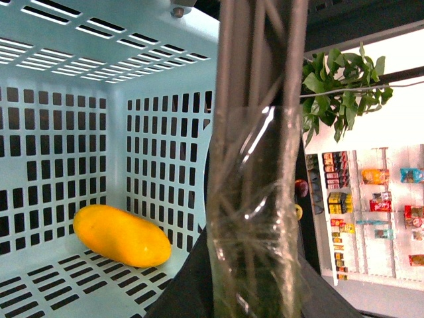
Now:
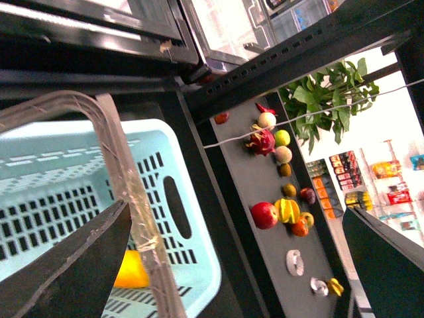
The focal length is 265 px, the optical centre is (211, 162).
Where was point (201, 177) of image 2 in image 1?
hidden
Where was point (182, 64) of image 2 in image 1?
out of view
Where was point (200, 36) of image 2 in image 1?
out of view
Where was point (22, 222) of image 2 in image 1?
out of view
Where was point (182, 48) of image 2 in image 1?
out of view
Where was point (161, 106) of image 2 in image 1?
hidden
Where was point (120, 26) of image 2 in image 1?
out of view
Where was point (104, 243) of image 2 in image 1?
on the gripper
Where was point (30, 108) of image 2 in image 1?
out of view
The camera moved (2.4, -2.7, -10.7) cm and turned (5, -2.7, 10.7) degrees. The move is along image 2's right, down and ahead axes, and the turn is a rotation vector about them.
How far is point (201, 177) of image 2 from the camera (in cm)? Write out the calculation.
Same point in image 1: hidden, so can't triangulate
Estimated depth ≈ 70.0 cm
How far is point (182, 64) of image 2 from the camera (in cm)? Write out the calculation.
Same point in image 1: out of view, so can't triangulate
Estimated depth ≈ 60.7 cm
